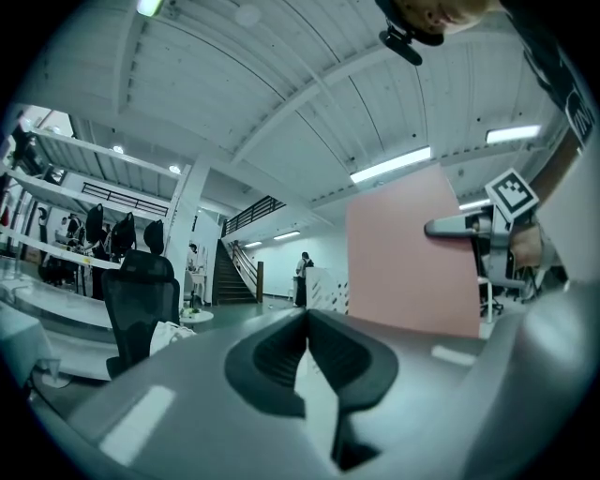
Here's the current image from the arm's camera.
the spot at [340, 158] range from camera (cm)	203
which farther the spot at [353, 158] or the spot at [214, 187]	spot at [214, 187]
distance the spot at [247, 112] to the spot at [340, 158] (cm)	148
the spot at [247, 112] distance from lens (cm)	129
